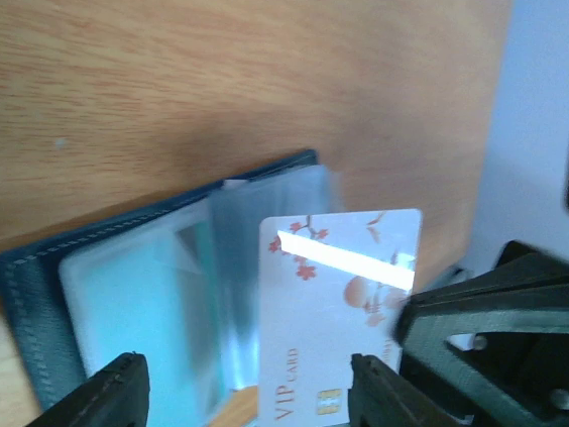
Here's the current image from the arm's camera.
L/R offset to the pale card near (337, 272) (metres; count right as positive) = 0.028
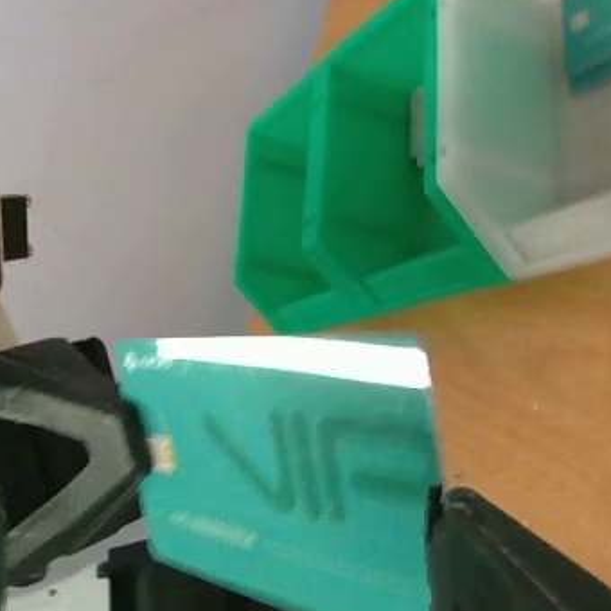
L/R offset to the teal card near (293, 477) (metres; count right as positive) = 0.014
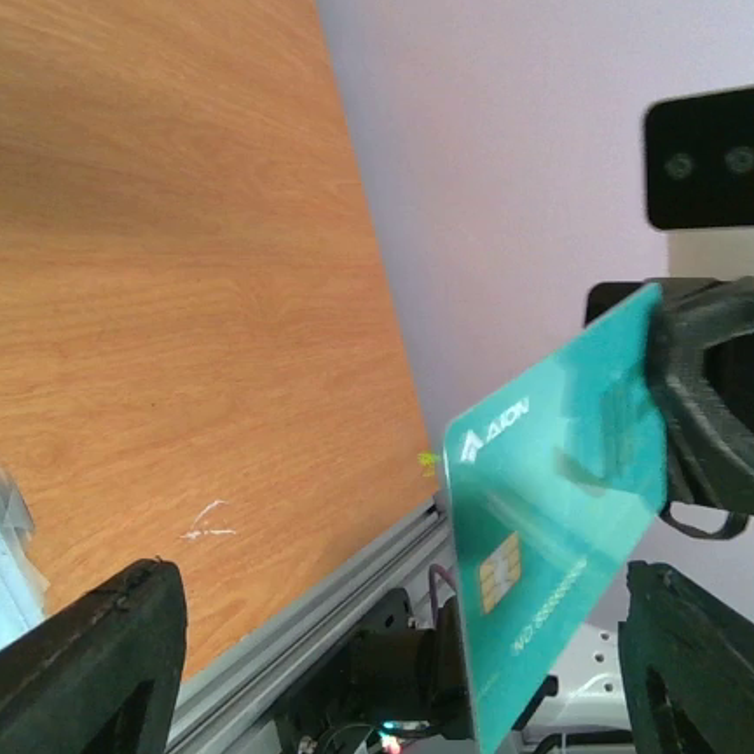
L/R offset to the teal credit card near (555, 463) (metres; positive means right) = 0.027
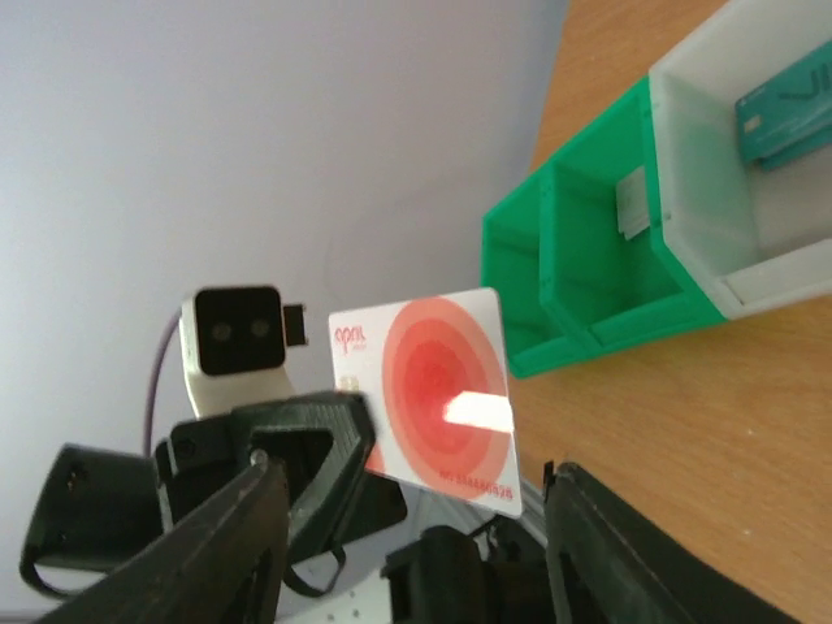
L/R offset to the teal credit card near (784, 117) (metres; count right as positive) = 0.240
